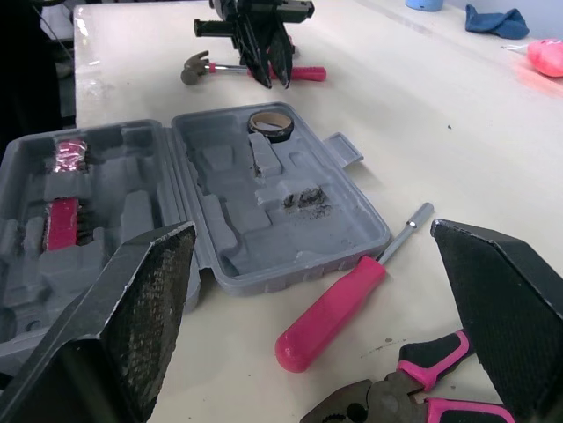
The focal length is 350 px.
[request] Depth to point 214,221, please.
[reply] Around 9.1 inches
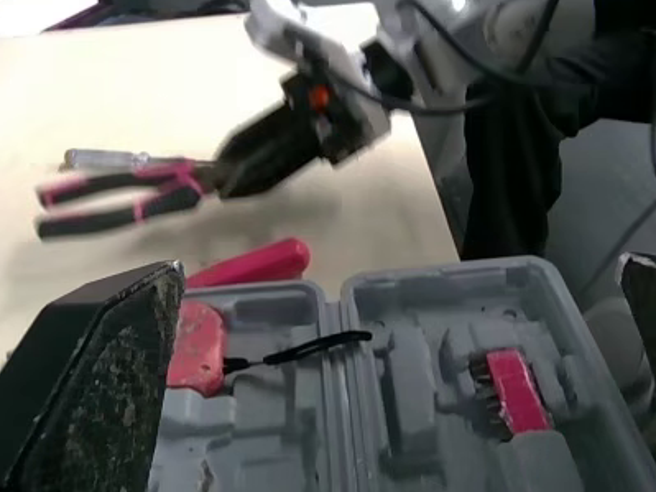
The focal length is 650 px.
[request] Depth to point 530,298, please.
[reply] Around 13.5 inches
